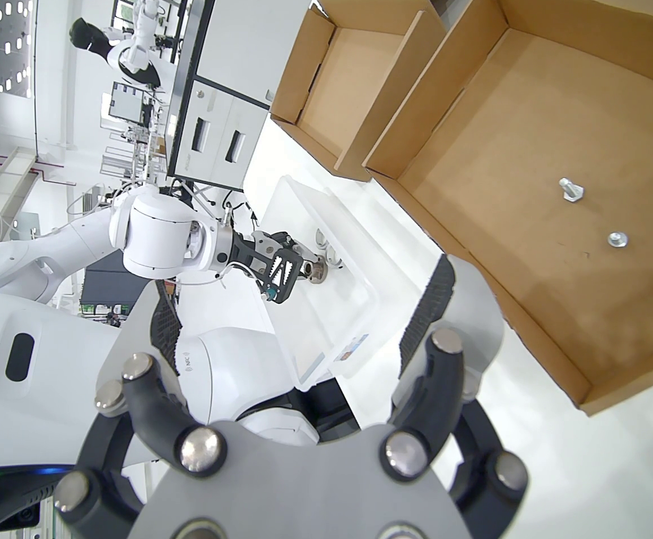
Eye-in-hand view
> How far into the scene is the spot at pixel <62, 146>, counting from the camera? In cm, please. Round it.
483 cm
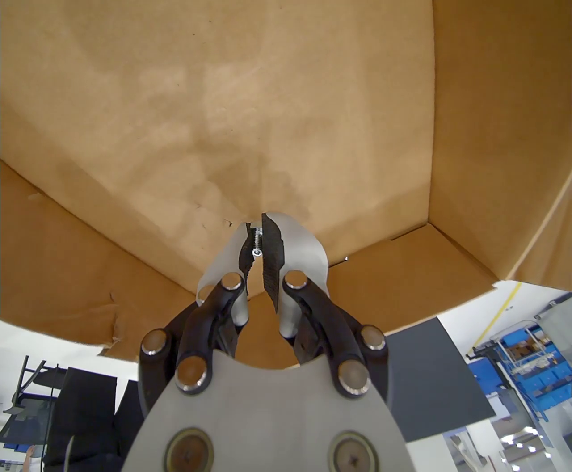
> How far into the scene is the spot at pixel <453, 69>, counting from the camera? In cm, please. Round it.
9 cm
